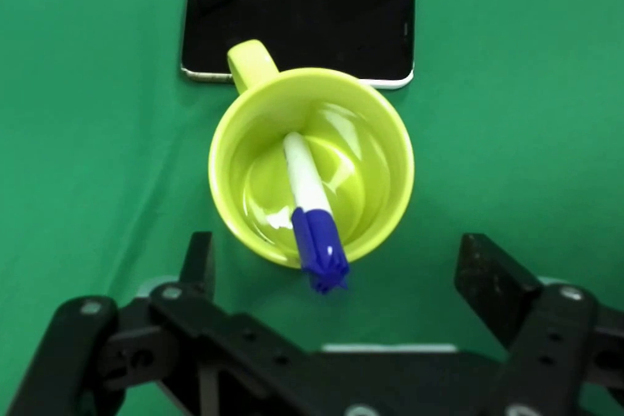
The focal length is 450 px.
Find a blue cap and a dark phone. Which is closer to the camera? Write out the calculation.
Blue cap: pixel (321, 253), depth ≈ 16.3 cm
Dark phone: pixel (329, 21), depth ≈ 29.0 cm
Depths: 16.3 < 29.0
Closer to the camera: blue cap
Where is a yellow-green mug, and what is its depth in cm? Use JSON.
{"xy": [313, 101], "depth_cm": 22.0}
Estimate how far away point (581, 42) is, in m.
0.283
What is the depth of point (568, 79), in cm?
28.0
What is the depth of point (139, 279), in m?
0.278
